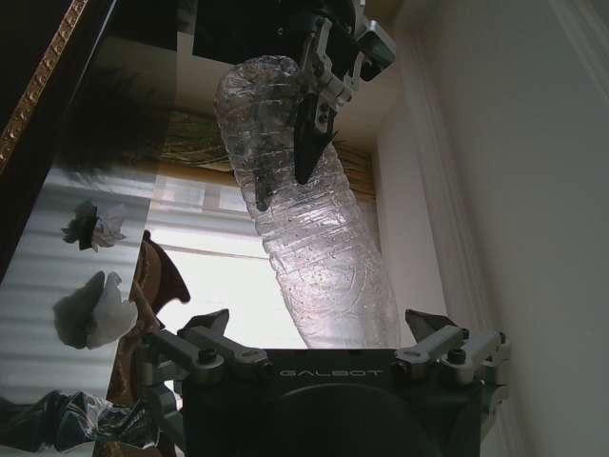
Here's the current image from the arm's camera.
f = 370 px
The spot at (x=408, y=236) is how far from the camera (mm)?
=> 2495 mm.
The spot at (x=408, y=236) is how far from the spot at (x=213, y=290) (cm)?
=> 137.6 cm.
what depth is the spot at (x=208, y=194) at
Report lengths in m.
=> 2.904 m.
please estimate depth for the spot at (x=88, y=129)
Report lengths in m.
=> 0.329 m.
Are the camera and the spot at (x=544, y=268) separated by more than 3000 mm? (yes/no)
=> No.
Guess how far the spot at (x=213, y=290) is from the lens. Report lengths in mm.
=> 2558 mm.
